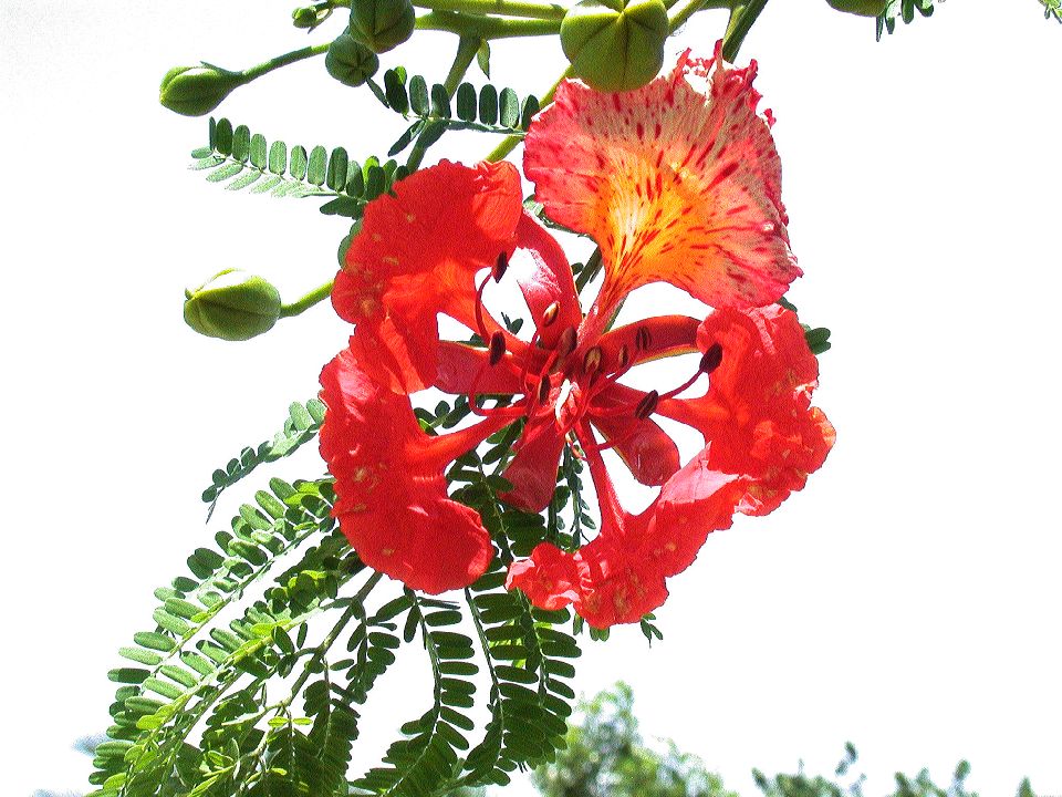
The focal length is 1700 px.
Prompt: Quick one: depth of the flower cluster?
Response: 12.7 inches

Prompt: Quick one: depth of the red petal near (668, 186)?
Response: 12.5 inches

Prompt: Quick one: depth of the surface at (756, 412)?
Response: 12.4 inches

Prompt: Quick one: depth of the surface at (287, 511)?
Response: 12.9 inches

